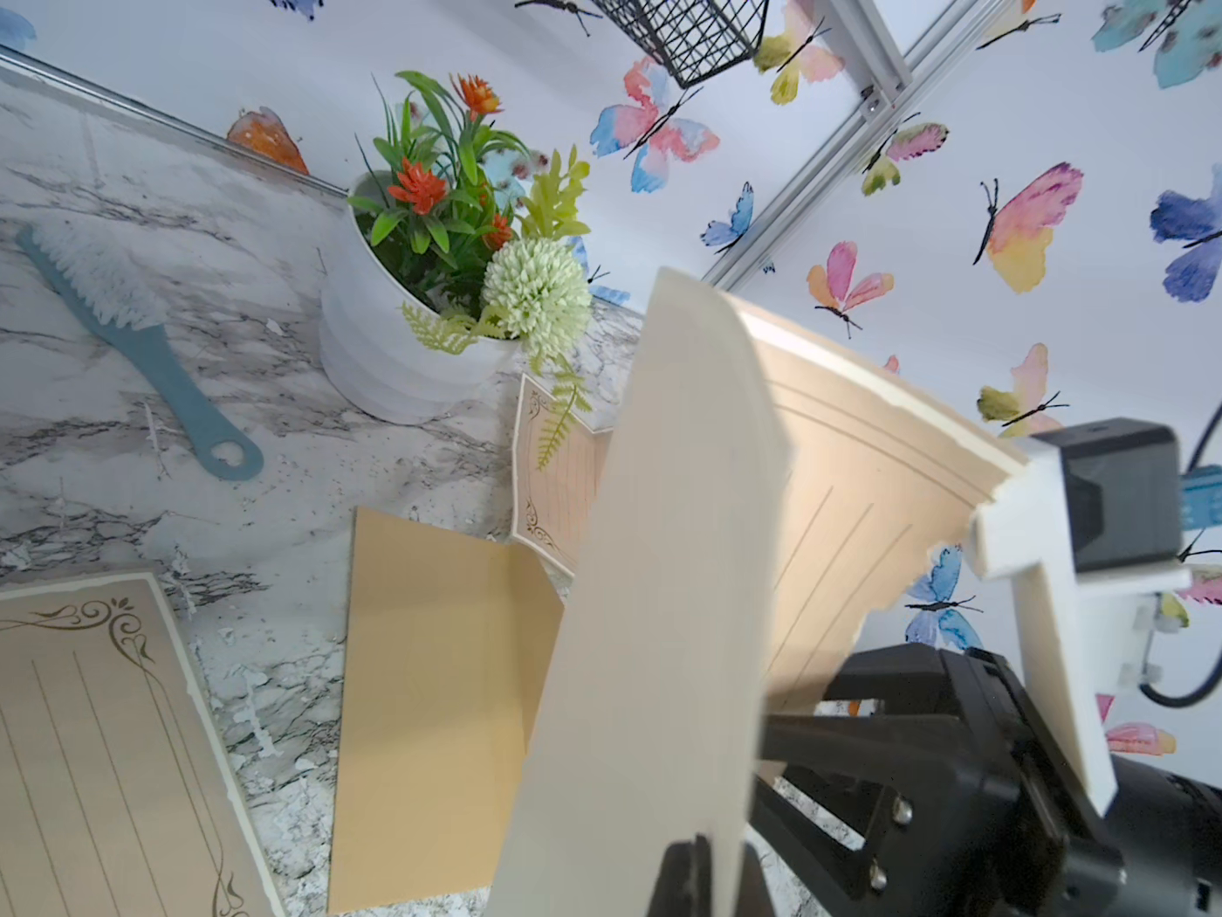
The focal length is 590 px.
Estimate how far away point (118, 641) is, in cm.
27.1
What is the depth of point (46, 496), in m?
0.28
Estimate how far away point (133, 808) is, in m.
0.25
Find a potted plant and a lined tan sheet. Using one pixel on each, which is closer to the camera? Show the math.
Potted plant: pixel (454, 286), depth: about 38.8 cm
Lined tan sheet: pixel (70, 907), depth: about 22.7 cm
Comparison: 22.7 < 38.8
Answer: lined tan sheet
